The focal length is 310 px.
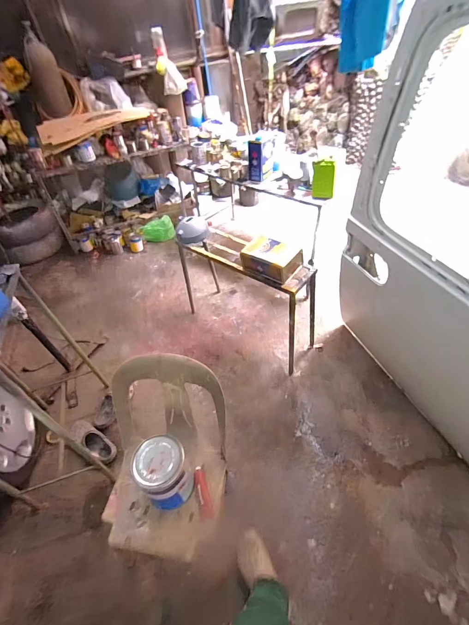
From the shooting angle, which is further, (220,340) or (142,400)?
(220,340)

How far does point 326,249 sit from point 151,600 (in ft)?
5.81

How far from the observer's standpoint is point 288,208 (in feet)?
9.02

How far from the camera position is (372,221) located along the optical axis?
50.07 inches

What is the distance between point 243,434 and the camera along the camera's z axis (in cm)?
155.3

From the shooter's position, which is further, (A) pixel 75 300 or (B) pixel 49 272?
(B) pixel 49 272

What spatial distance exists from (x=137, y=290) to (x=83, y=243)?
78.0cm

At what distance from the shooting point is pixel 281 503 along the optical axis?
4.418 ft

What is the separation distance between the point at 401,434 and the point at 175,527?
1084mm

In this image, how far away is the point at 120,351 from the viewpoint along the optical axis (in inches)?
75.07

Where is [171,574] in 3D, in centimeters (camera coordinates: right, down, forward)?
(-24.1, 100.9, 121.1)

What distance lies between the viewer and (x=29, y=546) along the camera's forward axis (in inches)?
50.90

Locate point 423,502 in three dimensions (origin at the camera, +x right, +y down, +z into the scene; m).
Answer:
(0.771, 0.775, 1.285)

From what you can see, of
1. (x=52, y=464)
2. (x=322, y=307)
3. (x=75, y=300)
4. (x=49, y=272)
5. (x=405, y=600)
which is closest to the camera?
(x=405, y=600)

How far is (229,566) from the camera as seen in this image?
4.085ft

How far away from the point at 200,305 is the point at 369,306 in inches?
42.27

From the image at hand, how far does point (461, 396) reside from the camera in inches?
62.54

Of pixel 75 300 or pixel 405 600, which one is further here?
pixel 75 300

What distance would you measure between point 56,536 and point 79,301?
4.858 feet

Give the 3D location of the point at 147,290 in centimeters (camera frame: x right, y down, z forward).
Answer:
(-63.1, -16.0, 229.7)

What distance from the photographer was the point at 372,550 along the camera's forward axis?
1.21 m

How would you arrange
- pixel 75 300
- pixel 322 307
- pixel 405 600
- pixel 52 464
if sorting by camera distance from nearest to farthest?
pixel 405 600, pixel 52 464, pixel 322 307, pixel 75 300

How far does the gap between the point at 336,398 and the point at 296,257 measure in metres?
0.76
